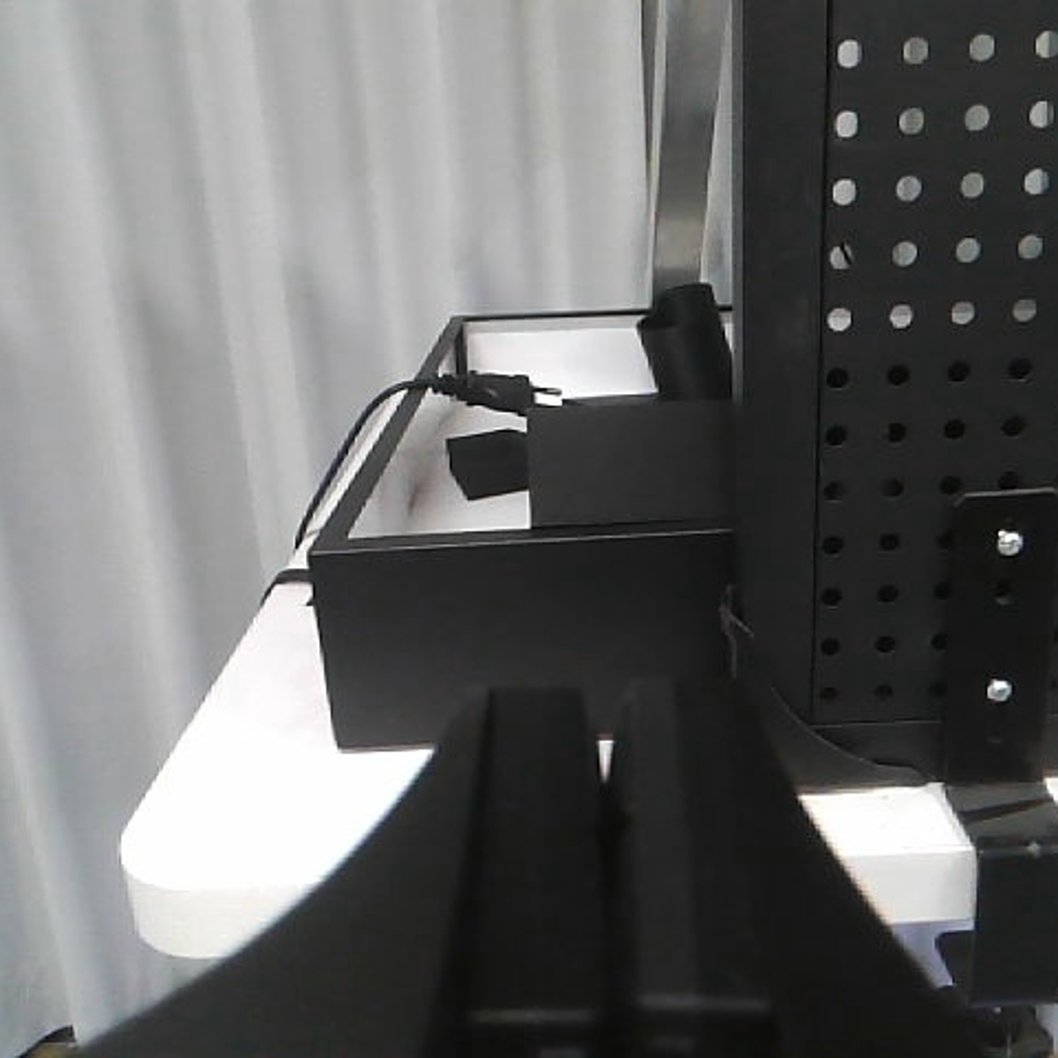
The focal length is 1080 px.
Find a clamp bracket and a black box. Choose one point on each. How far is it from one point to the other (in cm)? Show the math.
Clamp bracket: pixel (1006, 640), depth: about 31.1 cm
Black box: pixel (523, 598), depth: about 34.5 cm
Offset across the image: about 14.1 cm
Depth offset = 34.5 - 31.1 = 3.4 cm
Total distance = sqrt(offset across the image^2 + depth offset^2) = sqrt(14.1^2 + 3.4^2) = 14.5 cm
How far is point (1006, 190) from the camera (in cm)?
27.5
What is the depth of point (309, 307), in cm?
101.9
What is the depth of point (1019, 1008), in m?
0.326
